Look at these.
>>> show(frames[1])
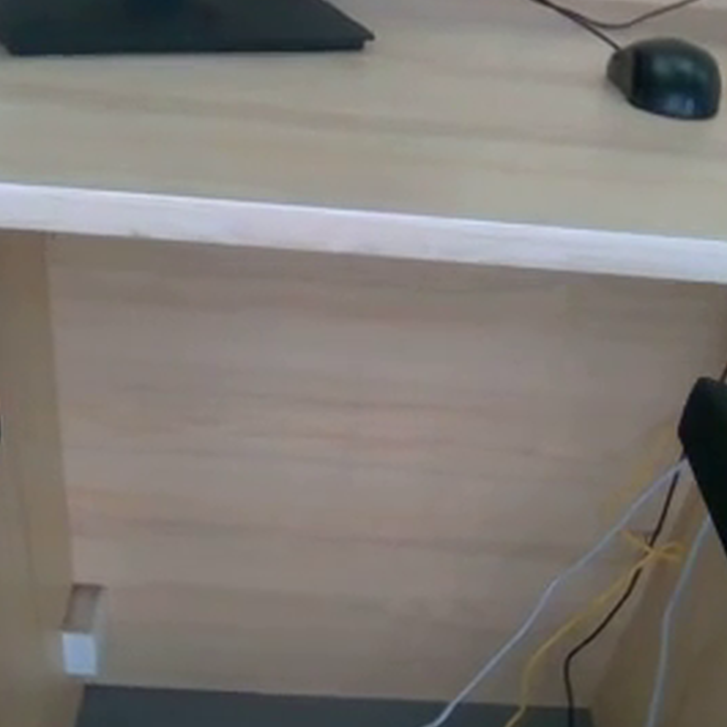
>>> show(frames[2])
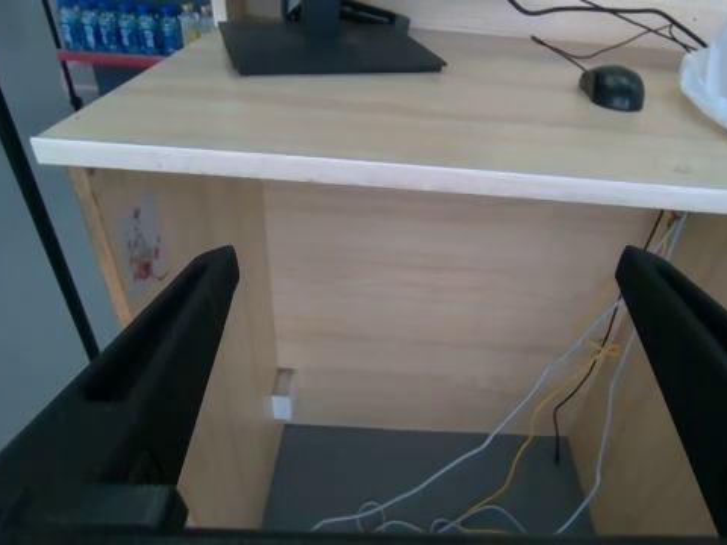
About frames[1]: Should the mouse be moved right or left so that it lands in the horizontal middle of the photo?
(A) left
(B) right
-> (A)
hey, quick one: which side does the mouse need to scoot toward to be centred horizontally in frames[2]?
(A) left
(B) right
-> (A)
